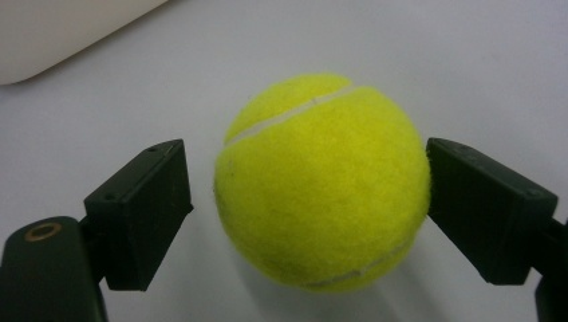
**Question:** So how far away from us is the yellow-green tennis ball in this picture (millimetres)? A rough figure will do.
**Answer:** ~70 mm

**Question:** Ignore everything else; how wide is the yellow-green tennis ball (millimetres)? A rough figure will do.
**Answer:** ~58 mm

